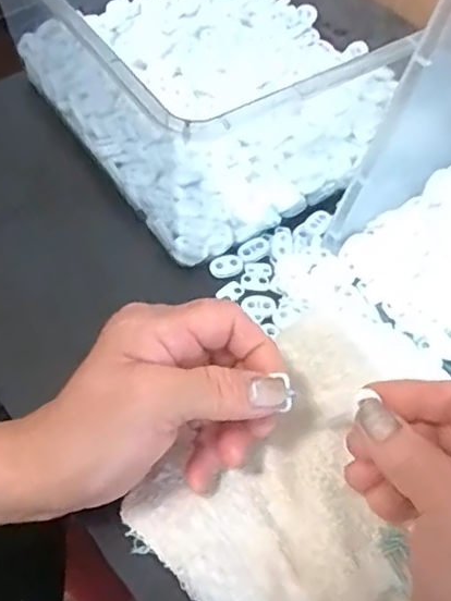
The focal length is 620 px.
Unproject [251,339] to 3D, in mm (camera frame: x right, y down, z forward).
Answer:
(11, 18, 290)

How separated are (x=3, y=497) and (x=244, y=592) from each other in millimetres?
120

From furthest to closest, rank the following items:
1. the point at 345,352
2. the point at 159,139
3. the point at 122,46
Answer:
the point at 122,46, the point at 159,139, the point at 345,352

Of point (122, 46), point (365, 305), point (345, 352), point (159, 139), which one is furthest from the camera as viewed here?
point (122, 46)

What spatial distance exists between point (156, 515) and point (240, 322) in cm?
10.7

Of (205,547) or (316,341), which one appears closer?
(205,547)

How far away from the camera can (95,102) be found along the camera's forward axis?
459 millimetres

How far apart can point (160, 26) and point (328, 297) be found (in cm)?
28.7

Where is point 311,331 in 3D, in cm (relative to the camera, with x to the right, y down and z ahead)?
(4.9, 1.8, 36.5)

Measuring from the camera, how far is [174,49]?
49.3cm

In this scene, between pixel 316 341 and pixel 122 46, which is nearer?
pixel 316 341

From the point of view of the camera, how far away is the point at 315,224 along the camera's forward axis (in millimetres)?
429

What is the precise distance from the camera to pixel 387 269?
398 millimetres

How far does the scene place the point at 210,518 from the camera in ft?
1.002

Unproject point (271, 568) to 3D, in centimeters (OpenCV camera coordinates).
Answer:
(2.1, 12.6, 29.5)

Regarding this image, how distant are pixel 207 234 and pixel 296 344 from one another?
0.098 metres

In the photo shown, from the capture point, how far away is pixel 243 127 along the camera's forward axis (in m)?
0.440

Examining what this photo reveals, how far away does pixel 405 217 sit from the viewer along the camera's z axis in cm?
41.1

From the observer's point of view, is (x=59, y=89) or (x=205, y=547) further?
(x=59, y=89)

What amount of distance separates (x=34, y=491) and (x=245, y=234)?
0.739 feet

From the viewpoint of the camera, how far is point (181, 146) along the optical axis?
428 mm

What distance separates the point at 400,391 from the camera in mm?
282

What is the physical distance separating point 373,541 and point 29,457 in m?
0.174
